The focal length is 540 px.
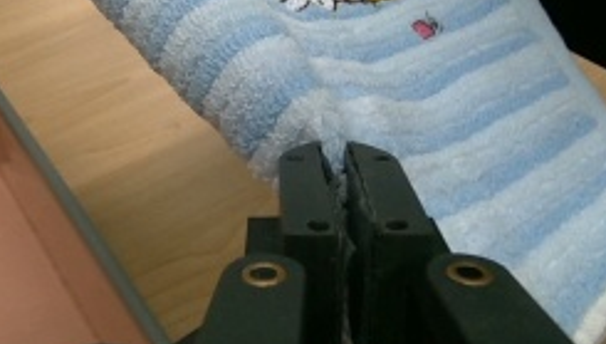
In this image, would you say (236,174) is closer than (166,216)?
No

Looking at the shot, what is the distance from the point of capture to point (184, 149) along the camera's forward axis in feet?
1.097

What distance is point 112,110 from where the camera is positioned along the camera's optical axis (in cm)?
35.3

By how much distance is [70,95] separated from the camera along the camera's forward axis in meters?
0.360

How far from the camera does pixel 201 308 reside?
0.263 meters

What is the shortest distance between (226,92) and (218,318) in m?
0.075

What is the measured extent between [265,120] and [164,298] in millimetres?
170

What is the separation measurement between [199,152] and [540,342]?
292 millimetres

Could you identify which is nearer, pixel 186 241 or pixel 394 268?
pixel 394 268

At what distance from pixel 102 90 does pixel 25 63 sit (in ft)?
0.225

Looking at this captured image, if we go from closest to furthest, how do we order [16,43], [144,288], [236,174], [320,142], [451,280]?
[451,280] → [320,142] → [144,288] → [236,174] → [16,43]

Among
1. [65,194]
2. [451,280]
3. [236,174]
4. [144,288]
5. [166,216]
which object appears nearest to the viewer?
[451,280]

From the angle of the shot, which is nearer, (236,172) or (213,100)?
(213,100)

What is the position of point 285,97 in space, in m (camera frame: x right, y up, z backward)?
(-0.004, 0.017, -0.122)

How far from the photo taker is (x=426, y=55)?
17.8 cm

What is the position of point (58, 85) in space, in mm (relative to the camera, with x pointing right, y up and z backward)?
(-172, 61, -367)

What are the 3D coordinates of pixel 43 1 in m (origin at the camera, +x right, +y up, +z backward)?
(-0.220, 0.145, -0.440)

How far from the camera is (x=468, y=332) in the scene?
61mm

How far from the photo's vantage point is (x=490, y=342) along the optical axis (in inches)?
2.32

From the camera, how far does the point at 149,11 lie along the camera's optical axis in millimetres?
137

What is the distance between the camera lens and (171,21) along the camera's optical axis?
0.441ft

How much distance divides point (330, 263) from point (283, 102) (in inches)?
2.07

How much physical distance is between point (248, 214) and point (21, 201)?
121mm
